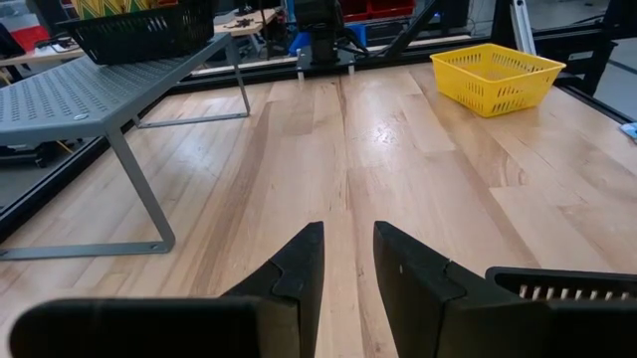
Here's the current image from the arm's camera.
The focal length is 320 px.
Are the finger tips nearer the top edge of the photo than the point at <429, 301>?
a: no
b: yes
b
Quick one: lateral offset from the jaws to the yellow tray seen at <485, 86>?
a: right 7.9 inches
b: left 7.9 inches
a
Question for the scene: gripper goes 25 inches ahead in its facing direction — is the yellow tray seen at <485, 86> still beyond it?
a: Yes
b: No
b
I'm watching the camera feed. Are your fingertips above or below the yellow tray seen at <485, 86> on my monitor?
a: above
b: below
b
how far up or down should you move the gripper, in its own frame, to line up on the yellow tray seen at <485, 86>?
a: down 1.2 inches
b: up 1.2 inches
b
